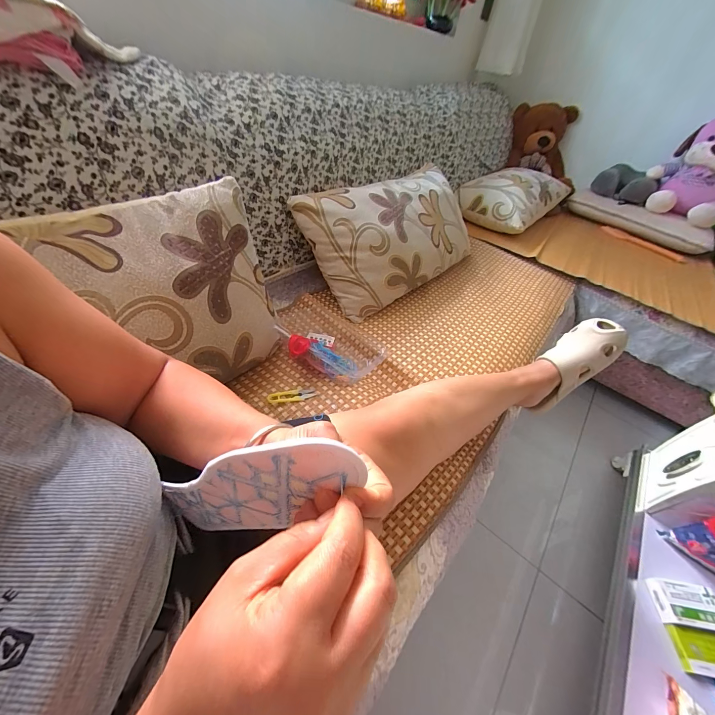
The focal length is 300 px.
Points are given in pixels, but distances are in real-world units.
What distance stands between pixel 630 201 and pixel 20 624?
2.22 m

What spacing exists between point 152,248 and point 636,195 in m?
2.06

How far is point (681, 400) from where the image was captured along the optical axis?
118.3 centimetres

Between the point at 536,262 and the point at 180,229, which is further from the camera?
the point at 536,262

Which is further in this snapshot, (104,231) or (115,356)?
(104,231)

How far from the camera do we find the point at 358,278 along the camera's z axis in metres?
0.77

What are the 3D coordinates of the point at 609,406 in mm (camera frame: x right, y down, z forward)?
(1104, 216, 1333)

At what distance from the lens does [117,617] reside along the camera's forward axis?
189mm

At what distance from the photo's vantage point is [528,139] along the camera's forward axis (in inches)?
66.83

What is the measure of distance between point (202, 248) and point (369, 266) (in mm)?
401

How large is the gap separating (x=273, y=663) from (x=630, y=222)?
2.16 m

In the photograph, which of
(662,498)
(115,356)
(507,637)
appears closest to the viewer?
(115,356)

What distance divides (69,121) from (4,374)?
524 millimetres

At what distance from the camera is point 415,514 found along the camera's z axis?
0.48 m

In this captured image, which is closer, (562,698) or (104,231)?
(104,231)

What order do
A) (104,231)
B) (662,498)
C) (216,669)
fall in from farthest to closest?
(662,498) > (104,231) > (216,669)

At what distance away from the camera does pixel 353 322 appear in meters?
0.79

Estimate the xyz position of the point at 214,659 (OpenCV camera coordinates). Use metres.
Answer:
(-0.057, 0.119, 0.120)

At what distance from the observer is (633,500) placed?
918mm

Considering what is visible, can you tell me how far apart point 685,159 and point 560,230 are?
0.67 meters

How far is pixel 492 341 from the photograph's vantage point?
80.8cm

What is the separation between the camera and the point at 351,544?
142 millimetres

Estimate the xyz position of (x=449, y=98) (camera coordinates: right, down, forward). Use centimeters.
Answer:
(38.5, -108.1, 126.9)
